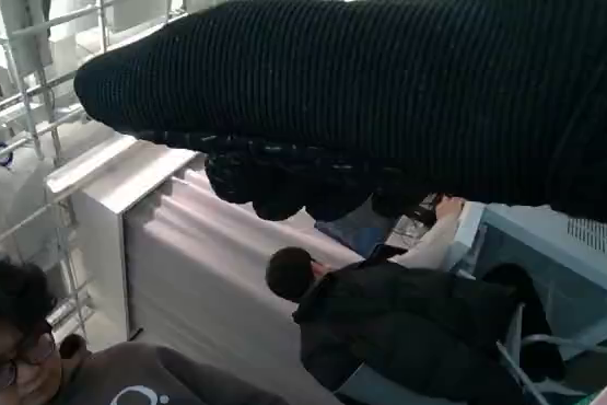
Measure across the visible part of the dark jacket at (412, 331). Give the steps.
Physical size ≈ 58.3 cm
Opposite edges: (294, 317), (495, 341)
Apparent size = √((495 - 294)² + (341 - 317)²) = 202 px
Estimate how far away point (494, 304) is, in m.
1.152
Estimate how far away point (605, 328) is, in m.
1.508
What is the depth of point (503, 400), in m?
1.098
